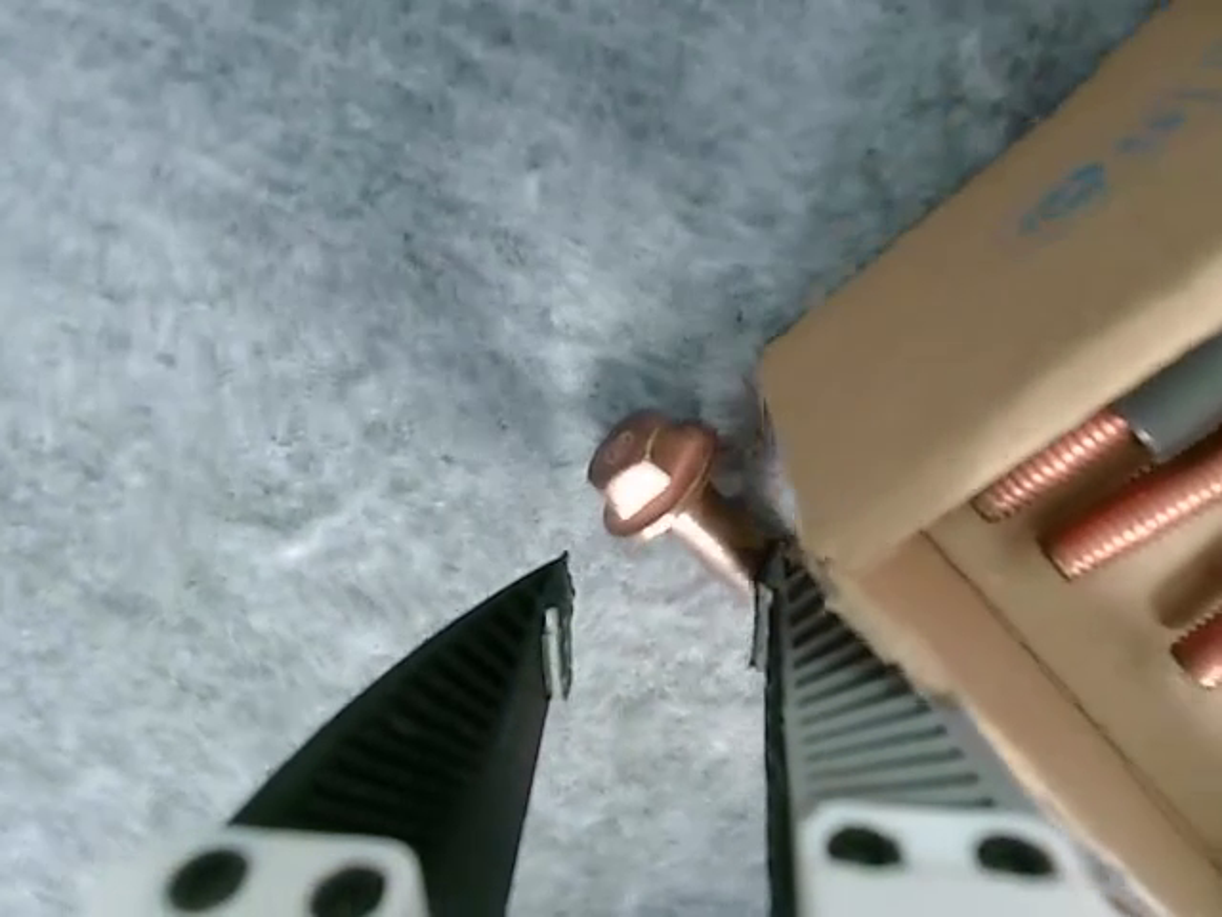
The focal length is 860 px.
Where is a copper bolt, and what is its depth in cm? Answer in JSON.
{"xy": [652, 467], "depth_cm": 13.0}
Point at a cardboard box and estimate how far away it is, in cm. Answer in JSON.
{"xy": [1062, 277], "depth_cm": 8.8}
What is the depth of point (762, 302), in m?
0.130
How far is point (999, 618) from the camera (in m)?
0.146
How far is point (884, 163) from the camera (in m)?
0.122
